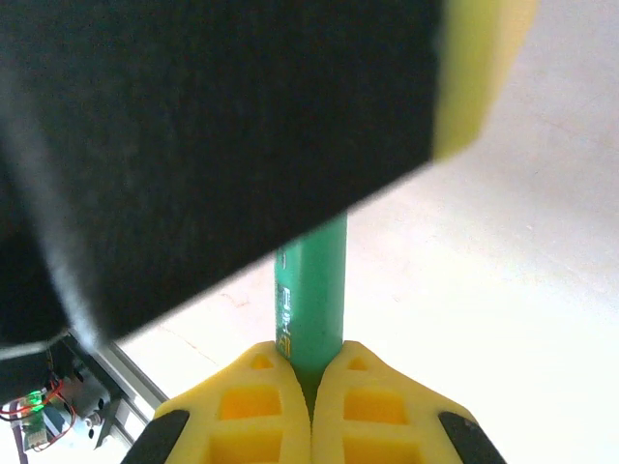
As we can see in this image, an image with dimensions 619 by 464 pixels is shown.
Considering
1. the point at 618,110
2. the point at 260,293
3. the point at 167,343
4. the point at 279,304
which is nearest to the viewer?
the point at 279,304

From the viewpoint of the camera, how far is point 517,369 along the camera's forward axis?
0.561ft

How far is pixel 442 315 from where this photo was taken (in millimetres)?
185

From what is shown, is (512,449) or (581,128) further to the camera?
(512,449)

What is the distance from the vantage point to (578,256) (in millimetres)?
157

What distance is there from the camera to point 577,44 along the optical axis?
151 millimetres

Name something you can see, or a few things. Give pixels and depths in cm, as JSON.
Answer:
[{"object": "green pen", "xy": [311, 291], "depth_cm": 7.9}]

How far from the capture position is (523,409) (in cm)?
17.1

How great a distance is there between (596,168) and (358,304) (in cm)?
12.3

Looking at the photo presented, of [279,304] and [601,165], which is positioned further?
[601,165]

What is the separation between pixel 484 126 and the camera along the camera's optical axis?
0.553 ft

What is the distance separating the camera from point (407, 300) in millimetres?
193

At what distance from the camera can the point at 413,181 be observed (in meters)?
0.19

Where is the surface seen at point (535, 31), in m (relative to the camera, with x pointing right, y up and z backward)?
(0.095, 0.084, -0.157)

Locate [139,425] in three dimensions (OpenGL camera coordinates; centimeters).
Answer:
(-13.8, -15.9, -30.9)

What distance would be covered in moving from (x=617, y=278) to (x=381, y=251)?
98 mm

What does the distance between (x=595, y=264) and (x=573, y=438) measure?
0.08 metres

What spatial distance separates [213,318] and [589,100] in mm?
235
